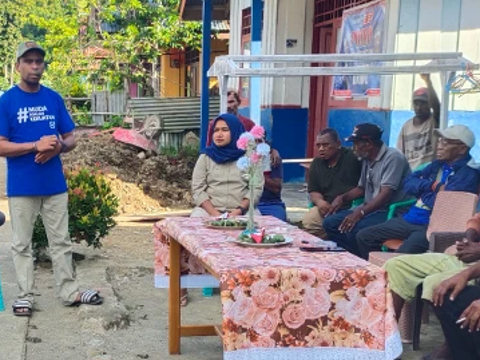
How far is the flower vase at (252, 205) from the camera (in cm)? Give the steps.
Edges: (253, 170), (251, 232)
Real size ≈ 34.1 cm
Size in the image = √((253 - 251)² + (232 - 170)²) = 62 px
Focal length ≈ 750 px
Depth = focal length · real size / size in the image = 750 · 34.1 / 62 = 412.5 cm
